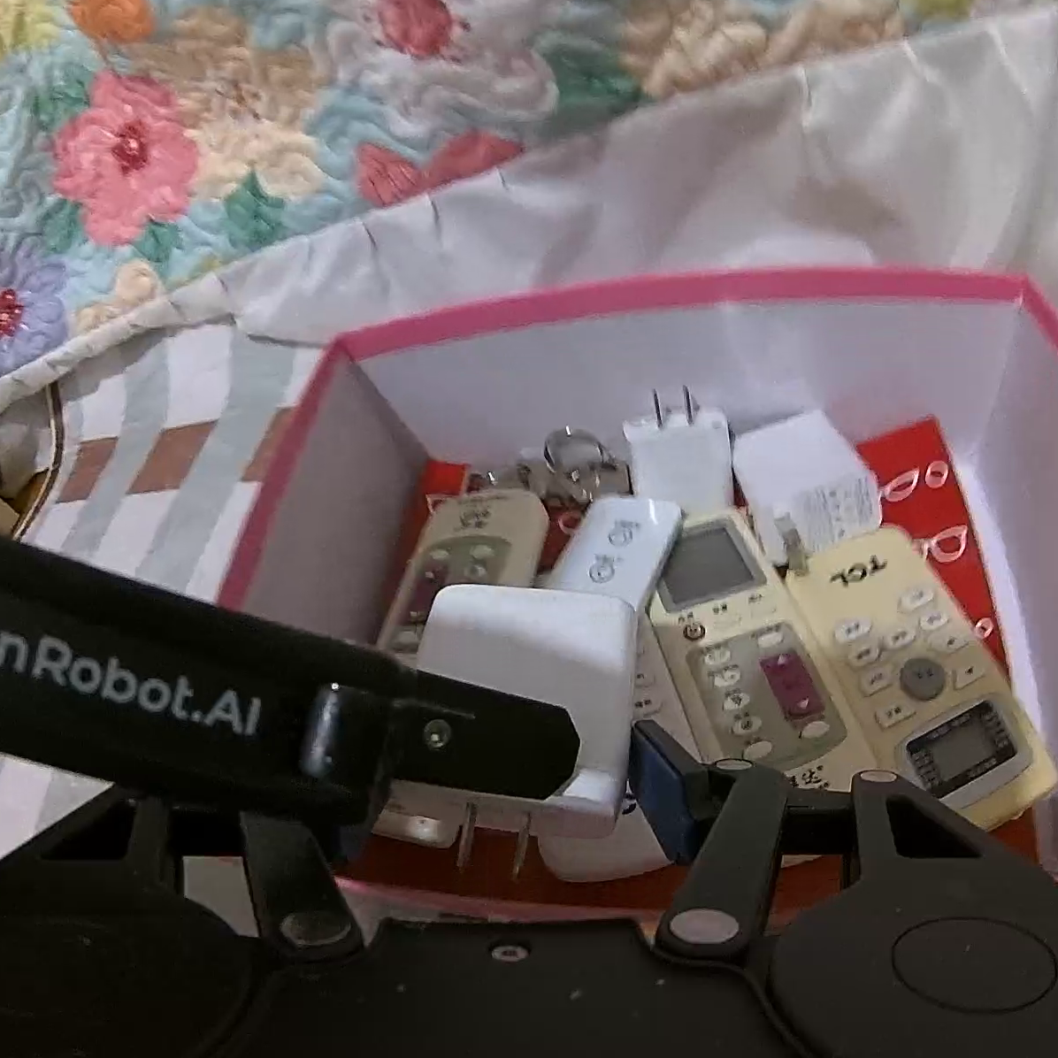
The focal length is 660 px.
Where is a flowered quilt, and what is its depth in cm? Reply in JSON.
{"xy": [90, 143], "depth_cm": 35.2}
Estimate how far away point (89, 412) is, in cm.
52.5
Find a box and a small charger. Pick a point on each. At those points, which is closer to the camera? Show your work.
Box: at (1054, 415), depth ≈ 17.0 cm
Small charger: at (680, 455), depth ≈ 25.6 cm
Depths: 17.0 < 25.6
Closer to the camera: box
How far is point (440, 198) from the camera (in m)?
0.313
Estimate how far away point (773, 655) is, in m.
0.208
